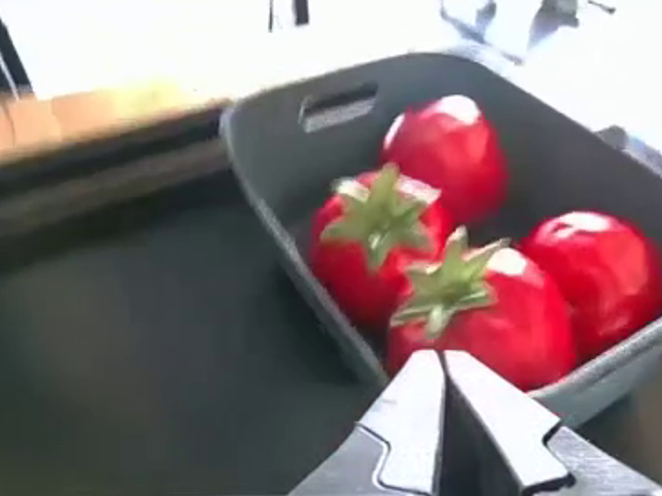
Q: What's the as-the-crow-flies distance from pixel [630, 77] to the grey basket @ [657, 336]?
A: About 2.255 metres
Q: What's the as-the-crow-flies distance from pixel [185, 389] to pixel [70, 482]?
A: About 0.055 metres
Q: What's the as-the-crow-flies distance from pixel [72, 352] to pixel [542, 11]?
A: About 2.698 metres
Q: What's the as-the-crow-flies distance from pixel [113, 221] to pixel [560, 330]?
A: About 0.250 metres
